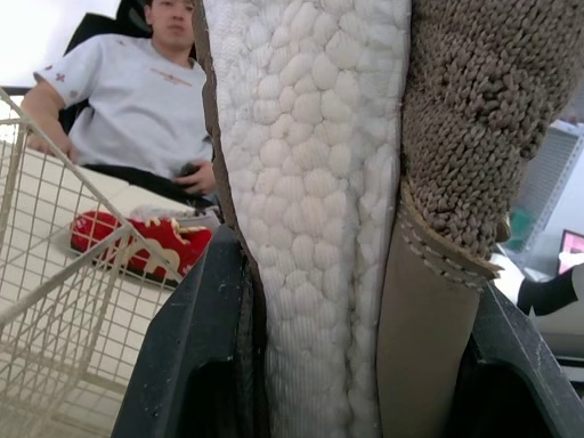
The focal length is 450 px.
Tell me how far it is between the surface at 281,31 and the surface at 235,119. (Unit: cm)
1.4 cm
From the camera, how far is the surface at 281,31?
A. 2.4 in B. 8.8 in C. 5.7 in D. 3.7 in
A
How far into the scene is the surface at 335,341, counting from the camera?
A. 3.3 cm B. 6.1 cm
B
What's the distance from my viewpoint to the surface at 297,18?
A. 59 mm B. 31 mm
A
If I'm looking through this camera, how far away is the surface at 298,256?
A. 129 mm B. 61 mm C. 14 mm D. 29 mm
B
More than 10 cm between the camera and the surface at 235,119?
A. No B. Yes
A
